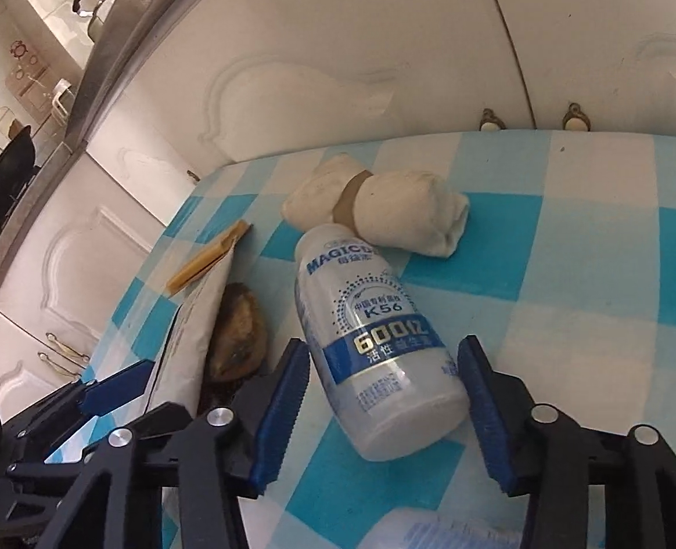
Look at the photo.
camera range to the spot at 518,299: 12.4 cm
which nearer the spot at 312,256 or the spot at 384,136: The spot at 312,256
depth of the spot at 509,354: 11.4 cm
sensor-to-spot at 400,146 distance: 22.0 cm
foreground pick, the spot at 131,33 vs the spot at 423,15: The spot at 423,15
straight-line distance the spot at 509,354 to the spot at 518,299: 2.3 cm
